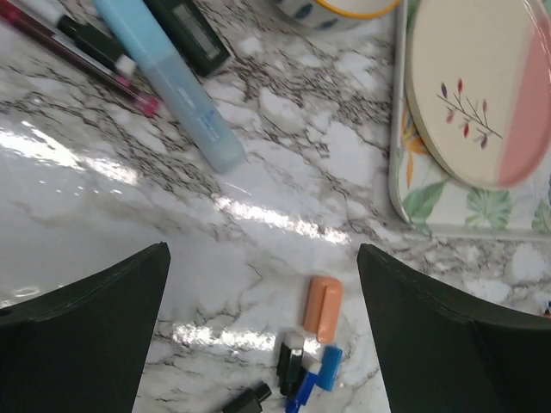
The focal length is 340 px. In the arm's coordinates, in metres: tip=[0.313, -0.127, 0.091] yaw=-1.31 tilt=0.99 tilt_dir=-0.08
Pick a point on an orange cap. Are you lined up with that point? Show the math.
Orange cap: at (325, 288)
Going straight down, the gripper lands at: (213, 243)
Gap right in the image ≈ 0.076 m
Gap up in the image ≈ -0.033 m
Image right, in the arm's axes = (cos(yaw), sin(yaw)) = (cos(-1.31), sin(-1.31)) = (0.258, -0.966)
Image up, in the arm's axes = (-sin(yaw), cos(yaw)) = (0.966, 0.258)
Move = gap right * image right + gap up * image up = 0.076 * (0.258, -0.966) + (-0.033) * (0.966, 0.258) = (-0.012, -0.082) m
New position = tip + move = (0.313, -0.127) + (-0.012, -0.082) = (0.301, -0.209) m
Distance to move = sqrt((-0.012)^2 + (-0.082)^2) = 0.083 m
Lined up (within 0.02 m)? 0.083 >= 0.02, so no
